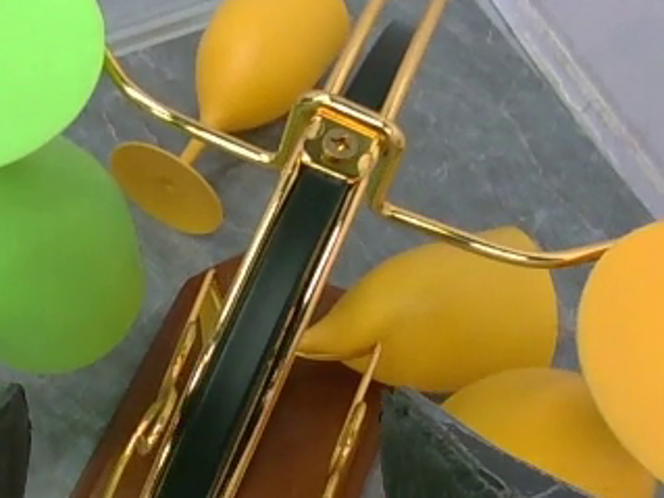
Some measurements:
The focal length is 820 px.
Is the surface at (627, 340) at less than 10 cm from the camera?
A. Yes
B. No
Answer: B
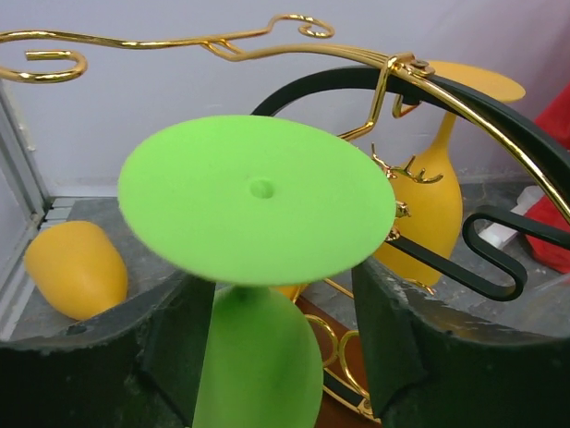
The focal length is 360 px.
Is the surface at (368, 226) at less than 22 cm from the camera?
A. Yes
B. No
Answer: A
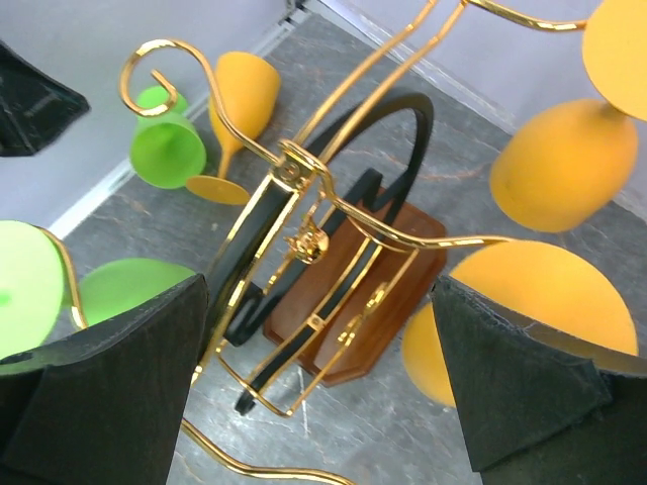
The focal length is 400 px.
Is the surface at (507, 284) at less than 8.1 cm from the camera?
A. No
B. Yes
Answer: A
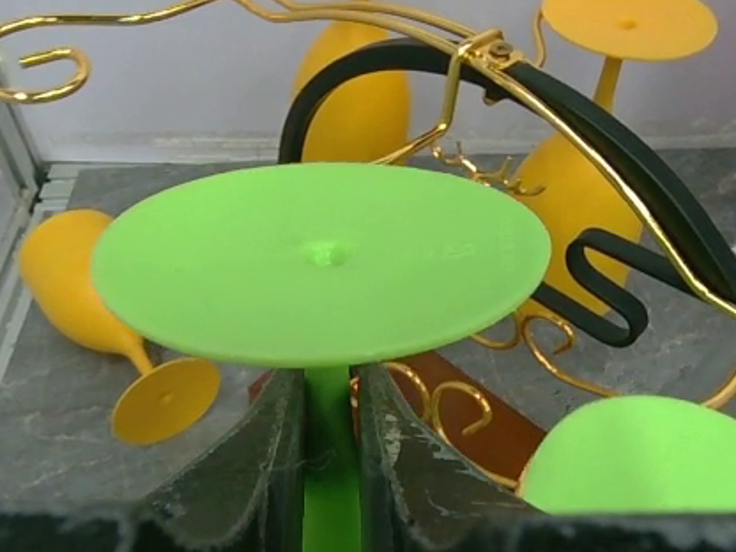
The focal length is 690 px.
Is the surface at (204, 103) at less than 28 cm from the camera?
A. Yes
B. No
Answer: B
